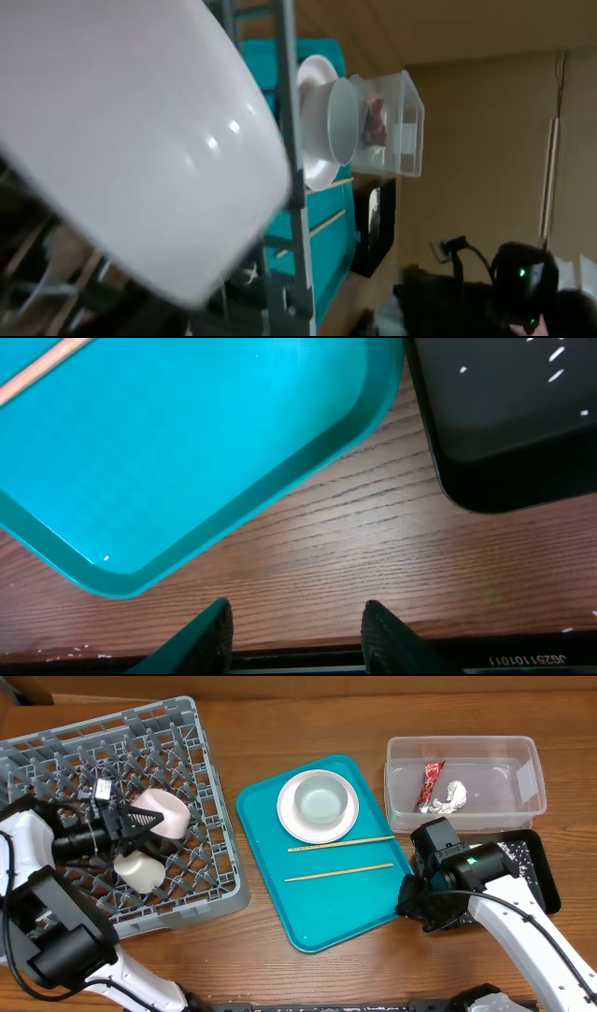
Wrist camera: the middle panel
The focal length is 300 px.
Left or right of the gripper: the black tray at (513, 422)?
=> The answer is right.
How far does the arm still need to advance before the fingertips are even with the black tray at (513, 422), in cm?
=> Close to 8.4 centimetres.
